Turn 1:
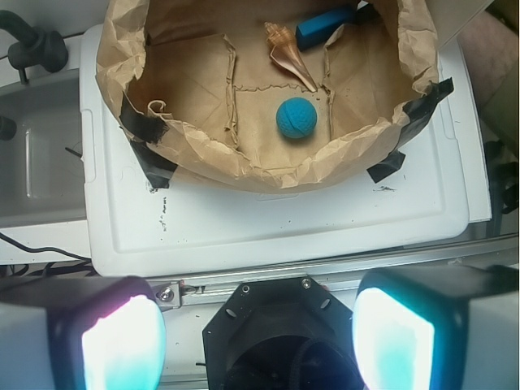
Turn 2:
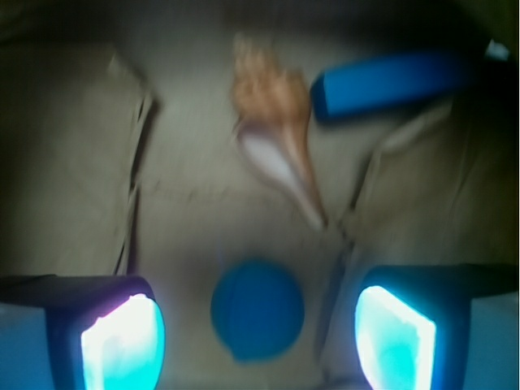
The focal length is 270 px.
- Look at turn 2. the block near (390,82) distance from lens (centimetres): 9.4
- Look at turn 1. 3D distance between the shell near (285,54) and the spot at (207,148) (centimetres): 17.9
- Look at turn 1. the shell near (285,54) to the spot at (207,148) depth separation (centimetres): 11.4
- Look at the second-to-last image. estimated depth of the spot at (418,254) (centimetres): 27.0
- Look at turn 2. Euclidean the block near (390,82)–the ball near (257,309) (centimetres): 9.8
